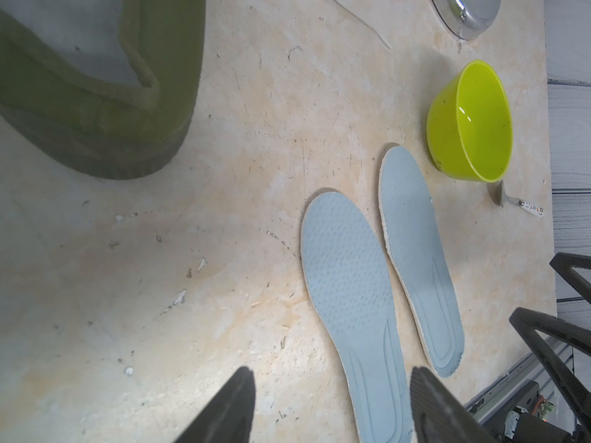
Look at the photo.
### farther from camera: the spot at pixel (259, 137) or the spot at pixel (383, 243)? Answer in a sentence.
Between the spot at pixel (259, 137) and the spot at pixel (383, 243), the more distant from the lens is the spot at pixel (383, 243).

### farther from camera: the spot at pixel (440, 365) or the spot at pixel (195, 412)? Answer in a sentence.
Between the spot at pixel (440, 365) and the spot at pixel (195, 412), the more distant from the lens is the spot at pixel (440, 365).

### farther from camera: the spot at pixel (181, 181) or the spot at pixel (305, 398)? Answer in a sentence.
Between the spot at pixel (181, 181) and the spot at pixel (305, 398), the more distant from the lens is the spot at pixel (305, 398).

